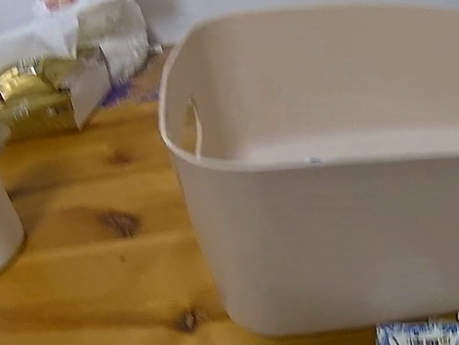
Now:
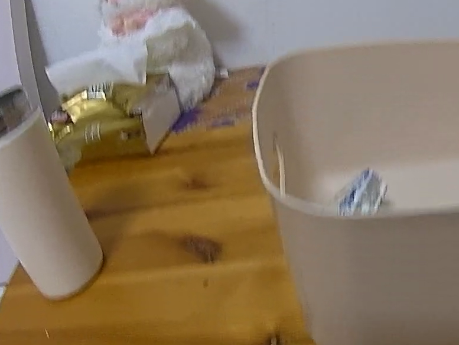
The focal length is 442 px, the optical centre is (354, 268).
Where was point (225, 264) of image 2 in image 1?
[143, 239]
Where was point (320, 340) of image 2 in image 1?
[234, 314]
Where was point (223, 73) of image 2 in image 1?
[157, 48]
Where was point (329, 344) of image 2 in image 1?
[243, 318]
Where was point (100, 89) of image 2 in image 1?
[31, 64]
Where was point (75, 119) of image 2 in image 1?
[6, 96]
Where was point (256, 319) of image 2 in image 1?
[172, 294]
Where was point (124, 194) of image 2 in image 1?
[49, 171]
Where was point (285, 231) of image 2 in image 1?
[186, 193]
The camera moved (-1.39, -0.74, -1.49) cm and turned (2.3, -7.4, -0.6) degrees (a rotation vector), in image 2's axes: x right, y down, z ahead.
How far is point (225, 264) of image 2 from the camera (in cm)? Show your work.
Same point in image 1: (143, 239)
Lens distortion: too large to triangulate
Depth: about 30.5 cm
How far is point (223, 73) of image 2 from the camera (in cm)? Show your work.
Same point in image 1: (157, 48)
Lens distortion: too large to triangulate
Depth: about 57.5 cm
